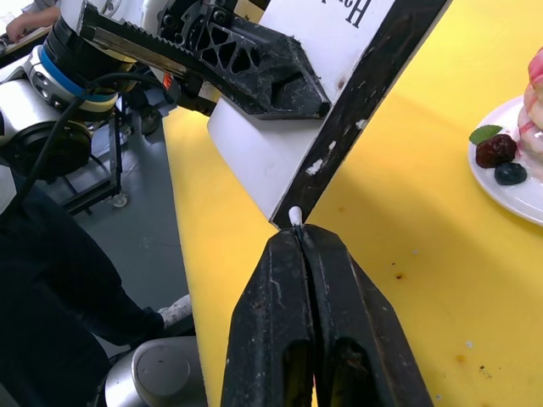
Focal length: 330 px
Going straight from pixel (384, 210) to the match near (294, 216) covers 5 in.
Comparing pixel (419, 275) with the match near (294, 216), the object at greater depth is pixel (419, 275).
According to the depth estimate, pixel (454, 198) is 8 in from the camera.
